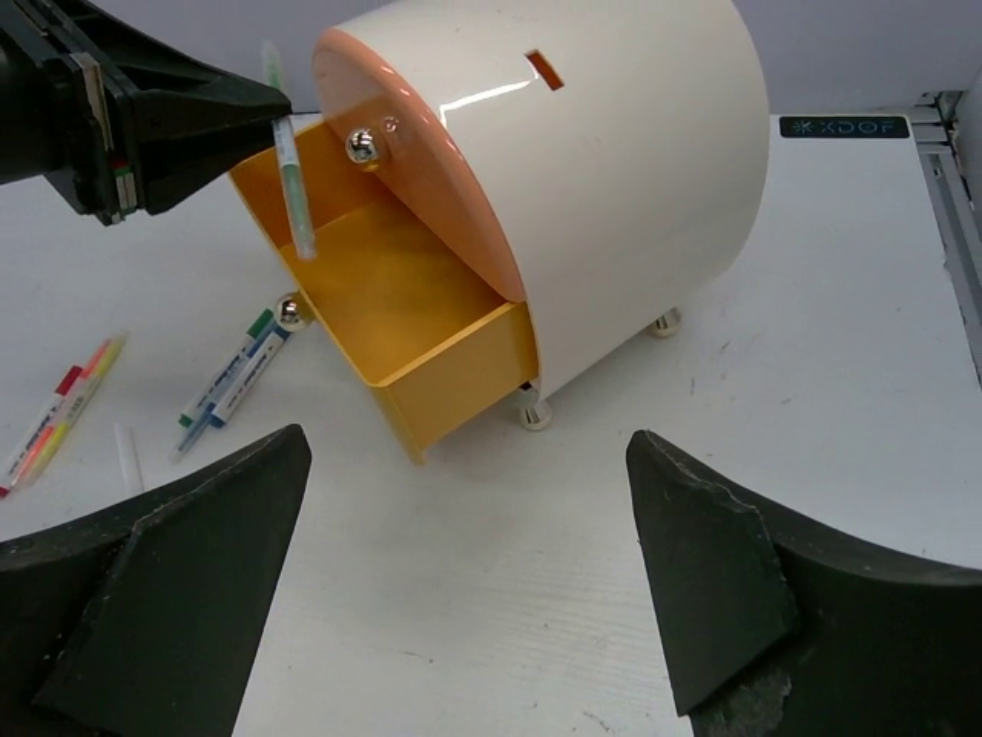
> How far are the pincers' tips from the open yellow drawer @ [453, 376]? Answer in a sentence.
The Euclidean distance from the gripper fingertips to the open yellow drawer @ [453, 376] is 14.4 centimeters.
